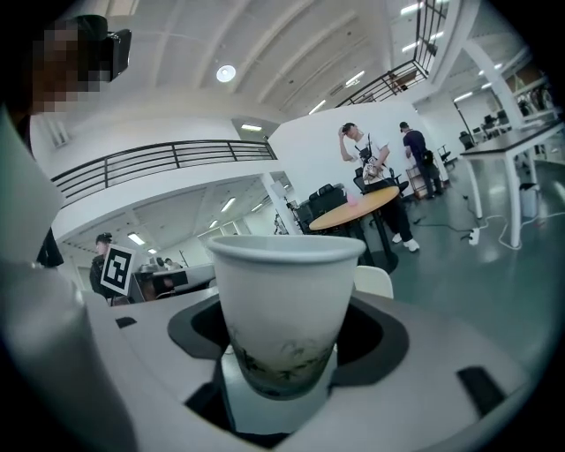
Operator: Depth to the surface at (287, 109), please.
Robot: 5.75 m
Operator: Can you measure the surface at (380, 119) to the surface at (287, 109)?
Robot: 5.60 m
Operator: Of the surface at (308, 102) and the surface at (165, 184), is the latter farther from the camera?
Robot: No
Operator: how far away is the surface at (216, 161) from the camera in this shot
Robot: 3.02 m
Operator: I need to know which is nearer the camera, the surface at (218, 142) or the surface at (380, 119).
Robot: The surface at (380, 119)
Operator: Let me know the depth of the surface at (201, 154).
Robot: 2.72 m
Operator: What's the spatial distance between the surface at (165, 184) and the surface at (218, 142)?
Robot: 1.81 m
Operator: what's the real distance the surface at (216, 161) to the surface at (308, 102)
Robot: 6.32 m
